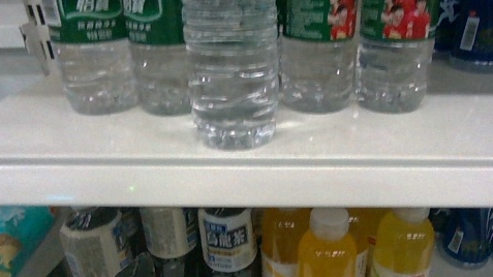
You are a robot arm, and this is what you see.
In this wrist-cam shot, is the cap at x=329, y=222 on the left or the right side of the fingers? For the cap at x=329, y=222, it's right.
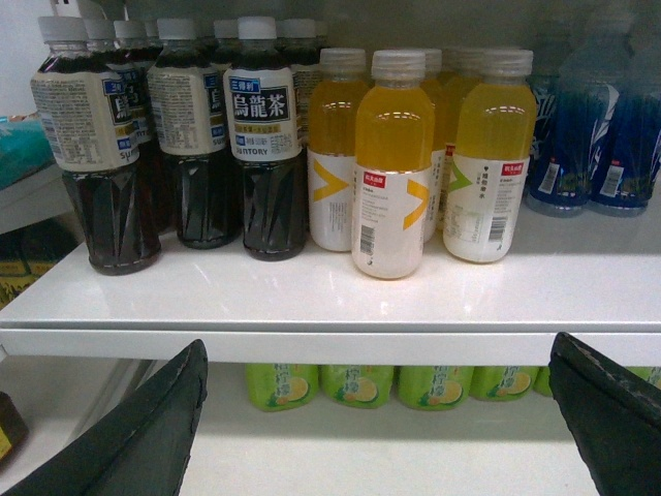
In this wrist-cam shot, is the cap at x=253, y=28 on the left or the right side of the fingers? For the cap at x=253, y=28, it's left.
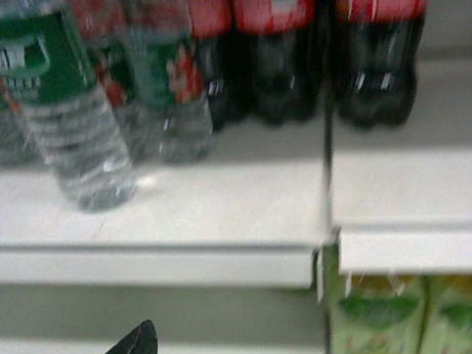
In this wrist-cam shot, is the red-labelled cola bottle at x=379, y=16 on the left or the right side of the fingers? For the red-labelled cola bottle at x=379, y=16, it's right.
